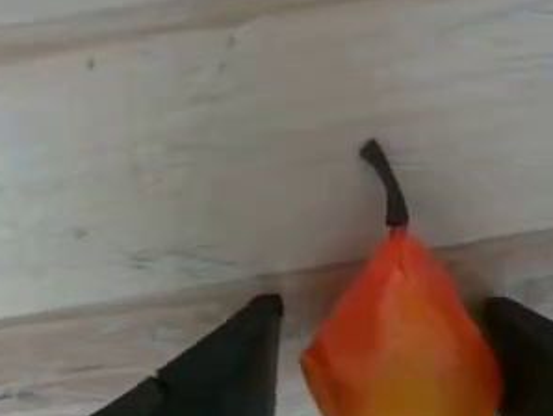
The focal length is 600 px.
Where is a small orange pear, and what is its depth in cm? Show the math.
Pixel: (401, 361)
Endpoints: (301, 367), (454, 282)
Apparent size = √((454 − 301)² + (367 − 282)²) = 175 px
Real size ≈ 2.5 cm
Depth = focal length × real size / apparent size = 600 × 2.5 / 175 = 8.6 cm
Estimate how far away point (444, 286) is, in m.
0.085
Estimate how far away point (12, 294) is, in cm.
9.6
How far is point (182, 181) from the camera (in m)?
0.093
